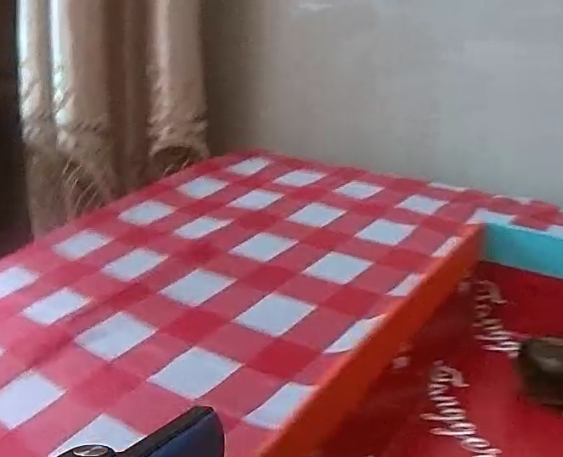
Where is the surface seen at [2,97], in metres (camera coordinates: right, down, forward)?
(-0.320, -0.145, 0.657)

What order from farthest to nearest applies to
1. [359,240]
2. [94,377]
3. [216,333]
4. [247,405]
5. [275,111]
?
1. [275,111]
2. [359,240]
3. [216,333]
4. [94,377]
5. [247,405]

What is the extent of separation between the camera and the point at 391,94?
0.550 metres

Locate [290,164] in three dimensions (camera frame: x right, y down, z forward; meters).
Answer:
(0.007, -0.056, 0.559)

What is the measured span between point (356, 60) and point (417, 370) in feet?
1.249

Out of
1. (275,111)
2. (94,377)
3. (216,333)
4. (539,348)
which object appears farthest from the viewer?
(275,111)

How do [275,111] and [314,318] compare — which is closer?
[314,318]

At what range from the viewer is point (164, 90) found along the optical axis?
0.601 meters

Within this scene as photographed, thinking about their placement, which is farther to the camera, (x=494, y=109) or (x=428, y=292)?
(x=494, y=109)

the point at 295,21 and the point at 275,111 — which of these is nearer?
the point at 295,21

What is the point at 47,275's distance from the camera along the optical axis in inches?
14.77

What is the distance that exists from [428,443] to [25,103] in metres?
0.528

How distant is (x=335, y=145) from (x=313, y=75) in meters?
0.070

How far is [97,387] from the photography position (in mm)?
272

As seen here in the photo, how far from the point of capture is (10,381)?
0.276 metres

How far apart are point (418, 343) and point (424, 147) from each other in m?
0.338

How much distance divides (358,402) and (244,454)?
0.182ft

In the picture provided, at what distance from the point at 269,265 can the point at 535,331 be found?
15.9 cm

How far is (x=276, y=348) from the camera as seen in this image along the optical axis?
29.6 cm

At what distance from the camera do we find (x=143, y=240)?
41.6 centimetres

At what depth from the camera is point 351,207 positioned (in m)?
0.459

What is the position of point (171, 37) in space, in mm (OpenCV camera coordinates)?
(-111, -180, 584)

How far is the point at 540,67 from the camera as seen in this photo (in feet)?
1.527
